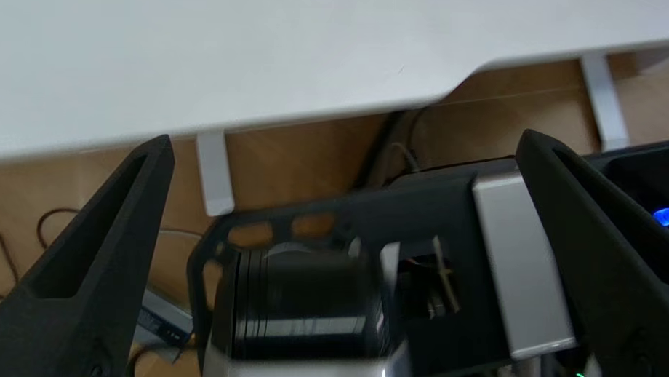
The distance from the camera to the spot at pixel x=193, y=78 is 0.369 m.
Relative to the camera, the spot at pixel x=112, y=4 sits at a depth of 0.369 m.
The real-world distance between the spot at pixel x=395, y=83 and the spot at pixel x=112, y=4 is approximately 0.241 m.
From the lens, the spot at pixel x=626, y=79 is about 1.081 m away.
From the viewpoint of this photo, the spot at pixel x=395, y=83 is 0.388 m away.
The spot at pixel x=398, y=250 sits 0.373 m from the camera.
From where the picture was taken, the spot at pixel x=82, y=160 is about 1.037 m away.
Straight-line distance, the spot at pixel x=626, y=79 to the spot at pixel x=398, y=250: 0.986 m.
